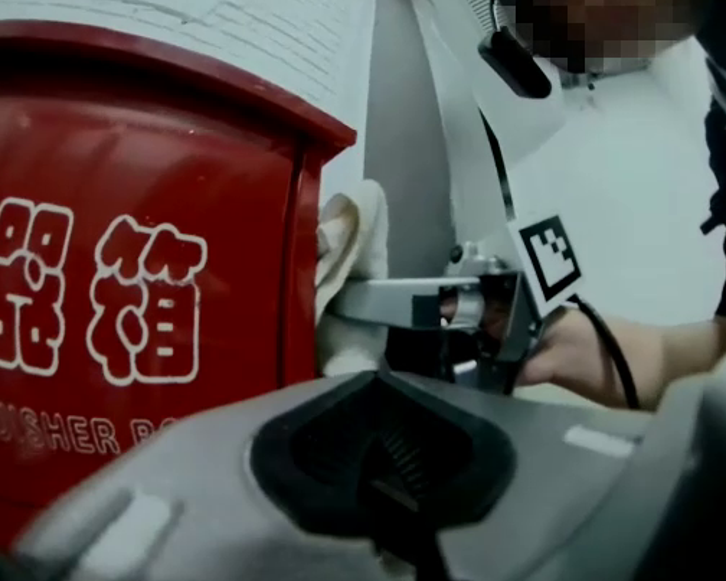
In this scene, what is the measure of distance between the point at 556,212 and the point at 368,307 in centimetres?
15.7

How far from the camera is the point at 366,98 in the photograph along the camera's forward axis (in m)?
0.442

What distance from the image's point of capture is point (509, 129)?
1790mm

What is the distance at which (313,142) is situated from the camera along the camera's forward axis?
126 millimetres

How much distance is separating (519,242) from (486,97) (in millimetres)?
2545

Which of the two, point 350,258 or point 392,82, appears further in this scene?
point 392,82

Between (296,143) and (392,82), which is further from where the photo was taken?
(392,82)

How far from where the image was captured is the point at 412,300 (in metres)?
0.127

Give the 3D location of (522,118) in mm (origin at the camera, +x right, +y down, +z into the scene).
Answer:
(1753, -1811, 1601)

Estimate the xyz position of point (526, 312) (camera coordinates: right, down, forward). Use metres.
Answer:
(0.104, 0.016, 0.121)

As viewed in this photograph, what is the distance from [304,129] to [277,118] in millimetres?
19

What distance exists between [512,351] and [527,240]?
73mm

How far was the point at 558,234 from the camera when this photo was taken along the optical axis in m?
0.122

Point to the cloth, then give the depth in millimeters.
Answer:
(349, 260), 134 millimeters

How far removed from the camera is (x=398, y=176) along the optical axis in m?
0.360

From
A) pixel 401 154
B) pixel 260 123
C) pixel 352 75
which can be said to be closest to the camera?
pixel 260 123

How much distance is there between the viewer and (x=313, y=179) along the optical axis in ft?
0.423

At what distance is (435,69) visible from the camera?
0.303m
